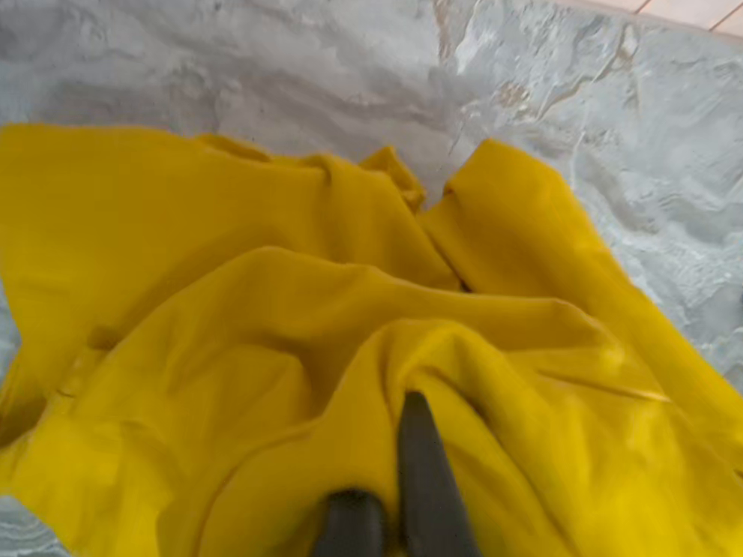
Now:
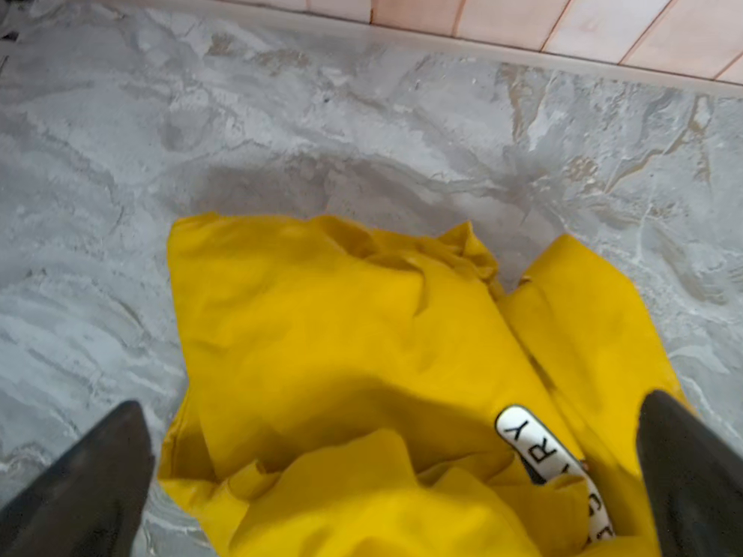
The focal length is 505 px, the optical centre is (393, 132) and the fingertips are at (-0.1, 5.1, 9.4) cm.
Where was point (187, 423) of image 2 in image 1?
[16, 392]
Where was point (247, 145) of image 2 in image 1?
[111, 57]
